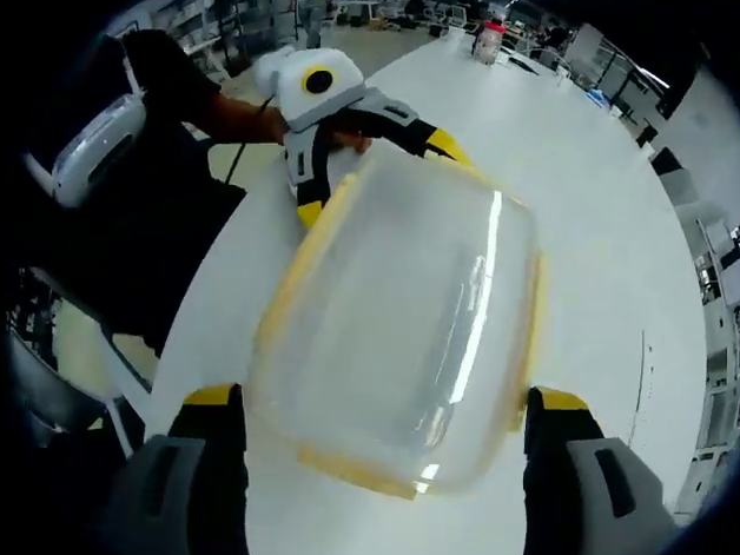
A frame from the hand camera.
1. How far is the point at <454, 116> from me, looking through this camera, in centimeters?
Maybe 32.9 cm.
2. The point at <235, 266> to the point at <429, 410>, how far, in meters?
Just about 0.214 m.
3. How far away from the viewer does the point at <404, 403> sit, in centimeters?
I'd estimate 17.3 cm.
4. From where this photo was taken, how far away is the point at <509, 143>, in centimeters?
Maybe 31.2 cm.
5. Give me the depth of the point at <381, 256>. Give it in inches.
I'd say 8.7 in.
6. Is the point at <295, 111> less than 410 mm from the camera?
yes
